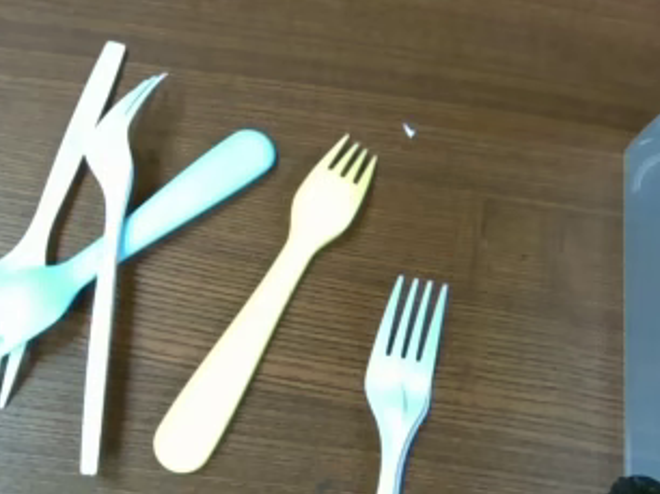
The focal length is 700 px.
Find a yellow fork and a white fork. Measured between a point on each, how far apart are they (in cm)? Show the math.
Yellow fork: pixel (270, 324), depth: about 28.3 cm
White fork: pixel (393, 436), depth: about 27.2 cm
Difference across the image: about 6.4 cm
Depth difference = 28.3 - 27.2 = 1.1 cm
Total distance = sqrt(difference across the image^2 + depth difference^2) = sqrt(6.4^2 + 1.1^2) = 6.5 cm
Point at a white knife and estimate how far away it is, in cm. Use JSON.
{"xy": [98, 380], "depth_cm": 26.6}
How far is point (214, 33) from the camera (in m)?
0.33
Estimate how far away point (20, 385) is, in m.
0.27
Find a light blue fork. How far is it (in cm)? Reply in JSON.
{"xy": [195, 186], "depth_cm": 29.4}
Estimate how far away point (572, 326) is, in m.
0.30
